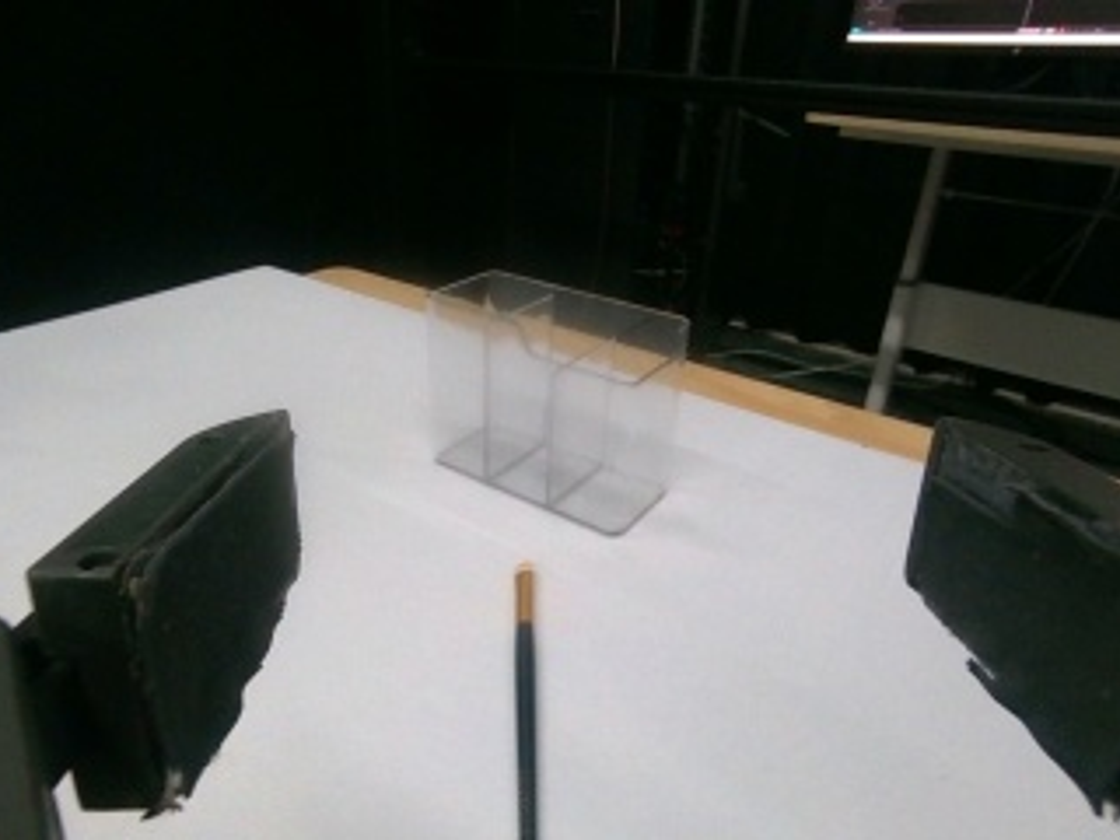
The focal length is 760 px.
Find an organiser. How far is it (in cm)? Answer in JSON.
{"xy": [558, 393], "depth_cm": 37.3}
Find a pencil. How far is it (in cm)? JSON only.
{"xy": [523, 701], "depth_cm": 29.0}
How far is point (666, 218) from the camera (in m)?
2.047
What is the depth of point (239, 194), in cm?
128.2
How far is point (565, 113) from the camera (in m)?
1.508
